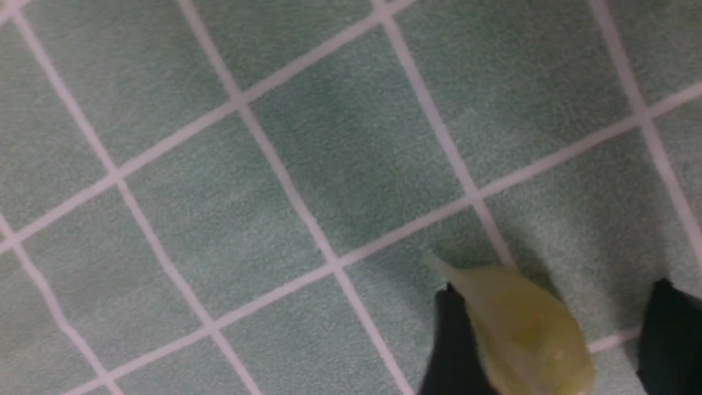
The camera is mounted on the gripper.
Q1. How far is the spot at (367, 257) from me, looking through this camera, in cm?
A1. approximately 13.1 cm

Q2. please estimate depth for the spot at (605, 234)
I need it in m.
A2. approximately 0.121 m

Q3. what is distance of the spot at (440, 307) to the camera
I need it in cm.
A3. approximately 10.4 cm

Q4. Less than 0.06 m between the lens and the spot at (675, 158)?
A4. no

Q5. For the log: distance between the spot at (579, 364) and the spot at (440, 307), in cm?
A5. approximately 3.9 cm

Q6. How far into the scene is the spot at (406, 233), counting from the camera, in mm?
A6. approximately 128 mm

